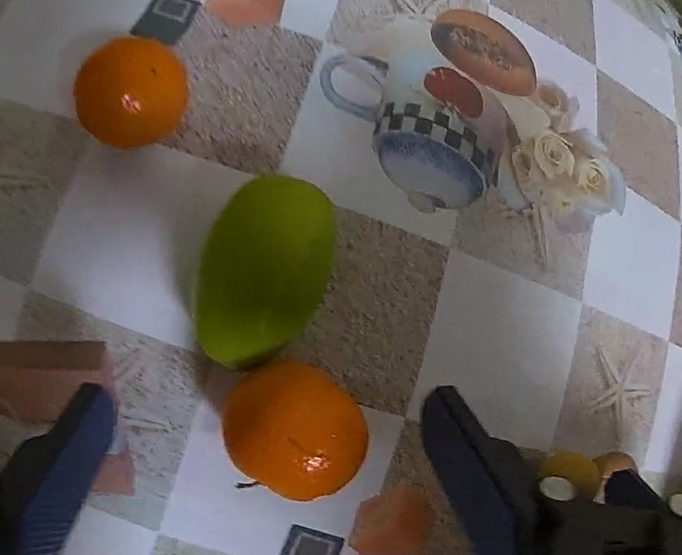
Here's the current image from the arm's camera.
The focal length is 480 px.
Prompt: Estimate the camera's range to the spot at [596, 422]. Give it in centimetres.
Response: 18.1cm

Prompt: Camera-to-spot at [621, 331] range in centimetres?
Response: 18.9cm

Prompt: Which one is closer up, the spot at [459, 312] or the spot at [606, 115]?
Response: The spot at [459, 312]

